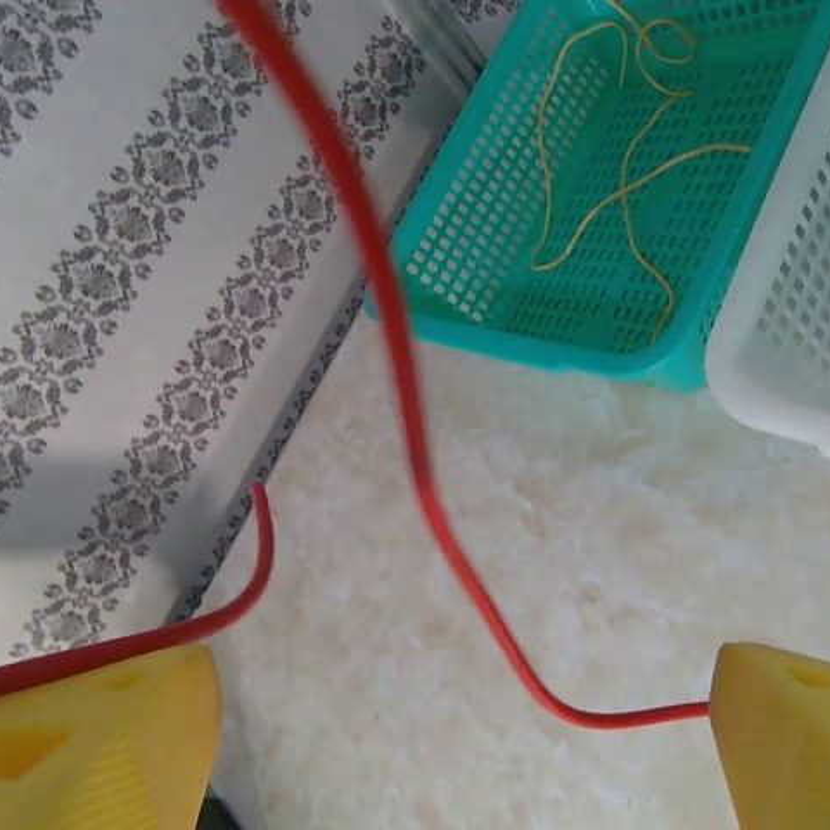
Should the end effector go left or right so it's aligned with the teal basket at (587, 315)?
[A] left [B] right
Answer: [B]
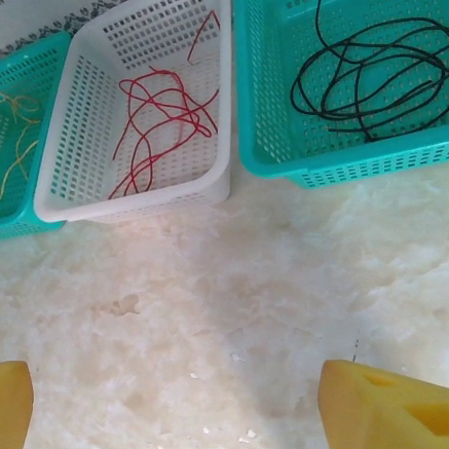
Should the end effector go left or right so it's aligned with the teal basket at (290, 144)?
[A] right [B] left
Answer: [A]
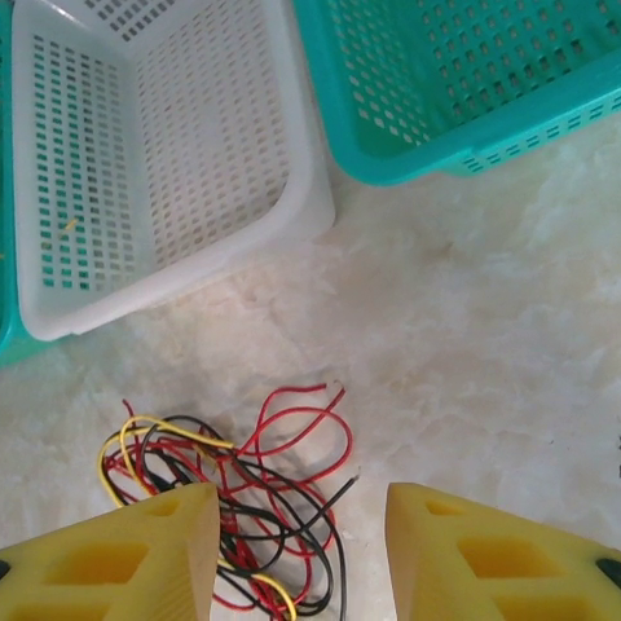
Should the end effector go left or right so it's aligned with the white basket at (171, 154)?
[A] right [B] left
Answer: [B]
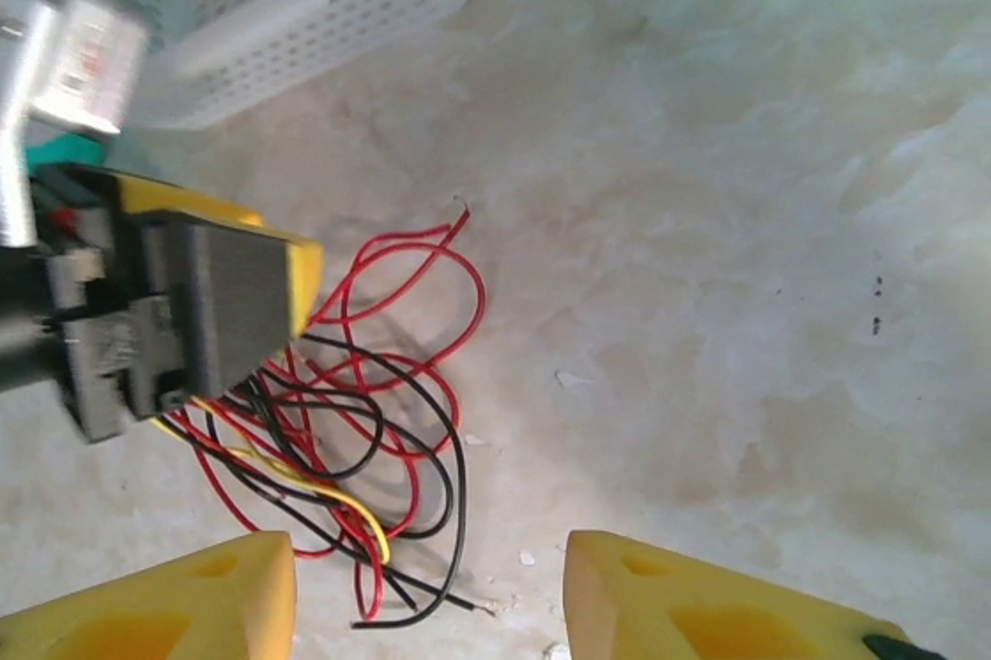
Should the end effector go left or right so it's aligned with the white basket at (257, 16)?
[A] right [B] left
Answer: [B]
